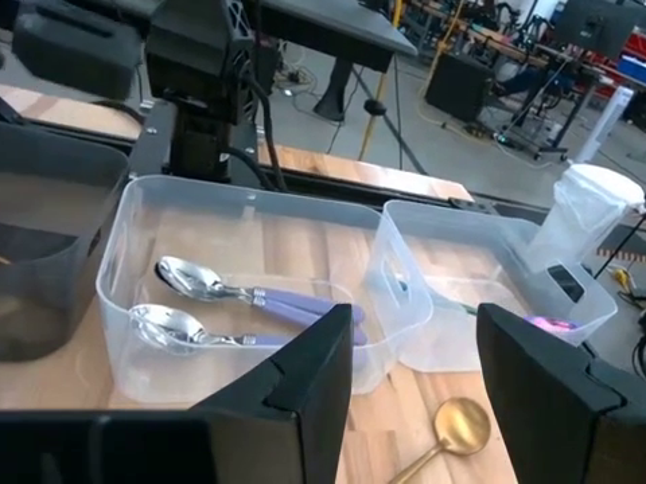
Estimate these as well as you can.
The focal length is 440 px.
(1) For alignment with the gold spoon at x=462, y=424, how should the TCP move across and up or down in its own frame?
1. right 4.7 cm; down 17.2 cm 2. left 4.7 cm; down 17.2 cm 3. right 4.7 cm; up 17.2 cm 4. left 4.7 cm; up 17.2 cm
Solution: 1. right 4.7 cm; down 17.2 cm
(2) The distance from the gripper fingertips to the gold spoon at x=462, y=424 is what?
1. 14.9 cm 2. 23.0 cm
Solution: 2. 23.0 cm
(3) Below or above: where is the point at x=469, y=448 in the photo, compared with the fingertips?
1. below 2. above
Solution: 1. below
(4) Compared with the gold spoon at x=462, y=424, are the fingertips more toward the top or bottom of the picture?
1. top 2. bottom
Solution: 1. top
